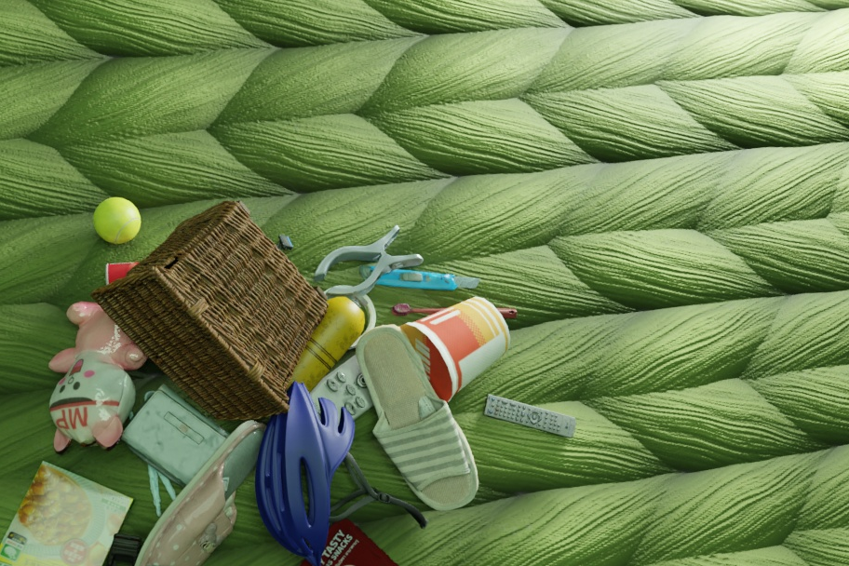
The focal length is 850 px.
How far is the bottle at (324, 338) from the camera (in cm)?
118.6
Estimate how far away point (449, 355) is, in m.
1.147
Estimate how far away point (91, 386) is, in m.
1.097
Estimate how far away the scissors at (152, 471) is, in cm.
116.4
